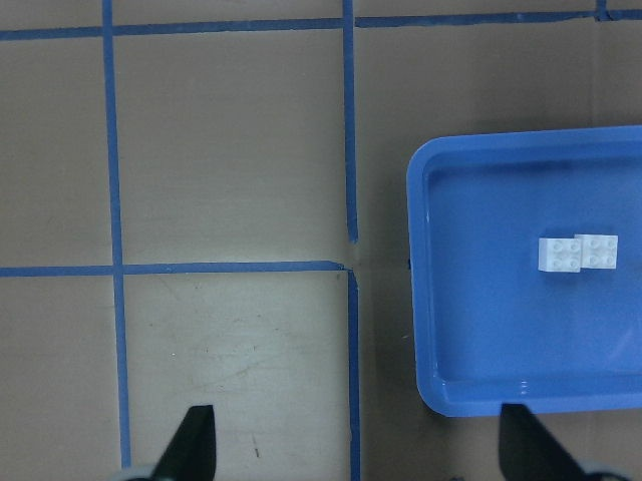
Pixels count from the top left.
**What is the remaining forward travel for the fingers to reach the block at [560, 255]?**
28.9 centimetres

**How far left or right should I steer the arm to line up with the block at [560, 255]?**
21.1 centimetres right

